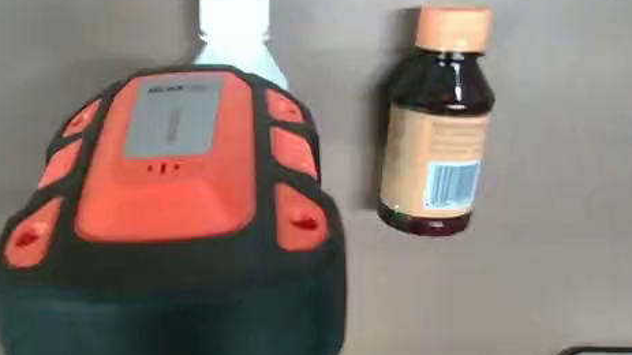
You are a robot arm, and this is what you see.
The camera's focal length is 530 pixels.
(1) Going by the photo, to move the brown bottle at [433, 124] to where the white bottle at [234, 22] is, would you go right or left?
Solution: left
(2) For grasp planning: is the width of the brown bottle at [433, 124] less than 0.018 metres?
Solution: no
(3) Vertically in the image, from the white bottle at [234, 22] to the brown bottle at [433, 124]: up or down?
Solution: down
